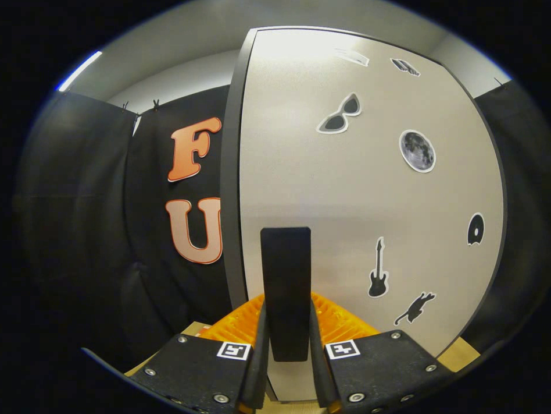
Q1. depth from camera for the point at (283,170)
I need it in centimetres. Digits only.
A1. 15.1

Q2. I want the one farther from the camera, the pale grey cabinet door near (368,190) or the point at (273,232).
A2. pale grey cabinet door near (368,190)

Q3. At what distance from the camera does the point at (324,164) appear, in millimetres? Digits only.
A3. 146

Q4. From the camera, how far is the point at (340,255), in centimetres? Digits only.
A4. 14.3

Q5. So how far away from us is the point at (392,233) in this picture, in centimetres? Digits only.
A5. 13.7

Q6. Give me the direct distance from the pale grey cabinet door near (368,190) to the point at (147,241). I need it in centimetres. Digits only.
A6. 94.2

